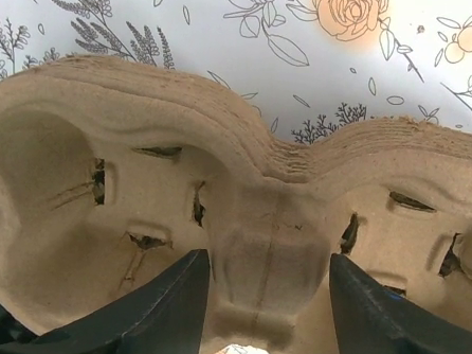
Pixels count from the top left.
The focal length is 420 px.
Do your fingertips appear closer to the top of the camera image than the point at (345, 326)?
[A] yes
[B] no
A
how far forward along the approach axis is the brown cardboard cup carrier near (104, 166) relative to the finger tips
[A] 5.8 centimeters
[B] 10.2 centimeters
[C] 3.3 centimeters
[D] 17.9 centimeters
C
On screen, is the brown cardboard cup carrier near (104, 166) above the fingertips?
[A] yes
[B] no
A
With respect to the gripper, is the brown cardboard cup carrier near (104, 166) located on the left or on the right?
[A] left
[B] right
A
